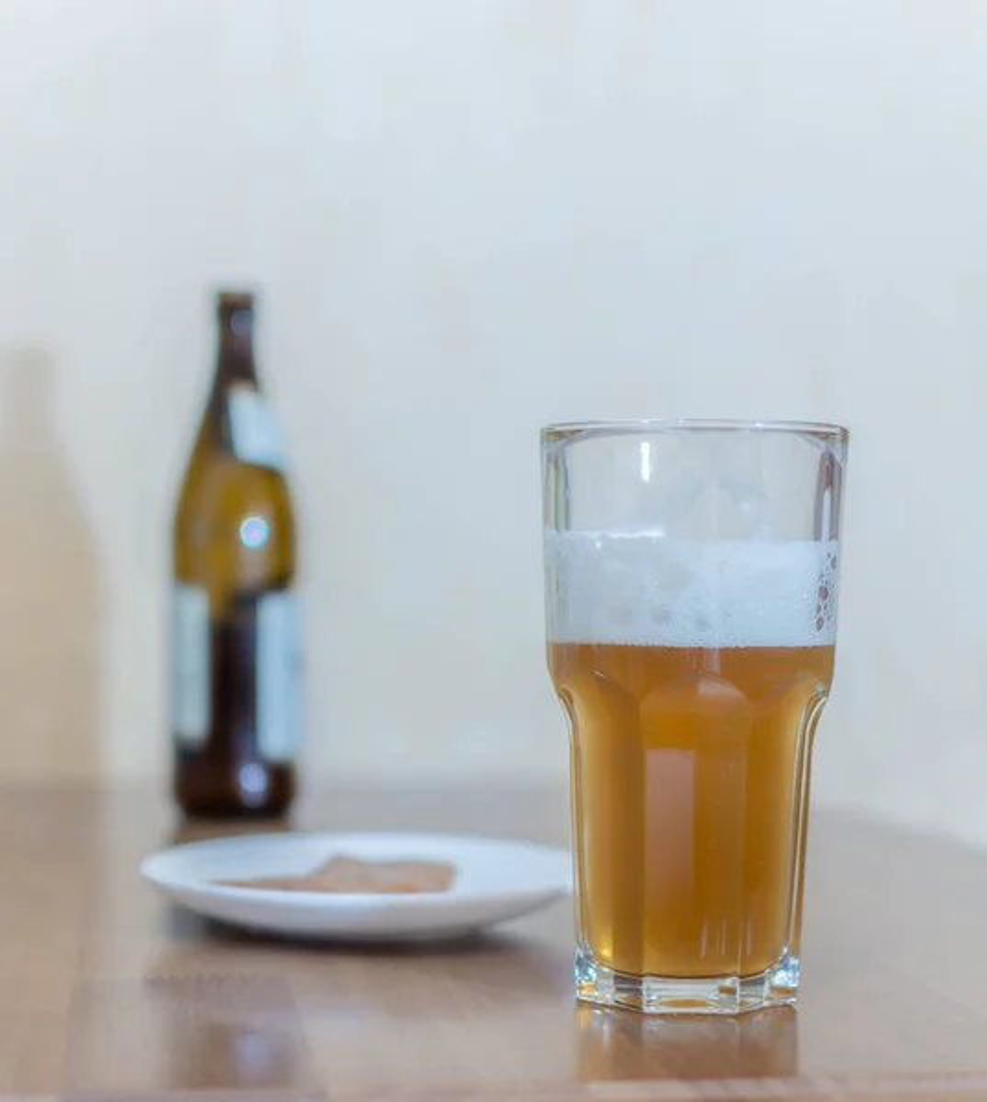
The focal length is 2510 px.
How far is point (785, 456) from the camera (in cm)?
71.8
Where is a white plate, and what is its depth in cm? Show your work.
Pixel: (363, 915)
Opposite edges: (142, 871), (568, 886)
Apparent size = √((568 − 142)² + (886 − 871)²) = 426 px
Real size ≈ 13.7 cm
Distance = focal length × real size ÷ apparent size = 2510 × 13.7 ÷ 426 = 80.7 cm
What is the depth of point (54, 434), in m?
1.351
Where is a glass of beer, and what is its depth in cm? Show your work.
Pixel: (692, 697)
Opposite edges: (686, 1011), (697, 421)
Apparent size = √((697 − 686)² + (1011 − 421)²) = 590 px
Real size ≈ 17.0 cm
Distance = focal length × real size ÷ apparent size = 2510 × 17.0 ÷ 590 = 72.3 cm
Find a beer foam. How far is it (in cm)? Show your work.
Pixel: (690, 590)
Opposite edges: (550, 586), (833, 597)
Apparent size = √((833 − 550)² + (597 − 586)²) = 283 px
Real size ≈ 8.1 cm
Distance = focal length × real size ÷ apparent size = 2510 × 8.1 ÷ 283 = 71.8 cm
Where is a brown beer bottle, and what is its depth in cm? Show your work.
Pixel: (234, 597)
Opposite edges: (234, 814), (238, 292)
Apparent size = √((238 − 234)² + (814 − 292)²) = 522 px
Real size ≈ 25.0 cm
Distance = focal length × real size ÷ apparent size = 2510 × 25.0 ÷ 522 = 120.2 cm
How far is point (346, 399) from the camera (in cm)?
137.6
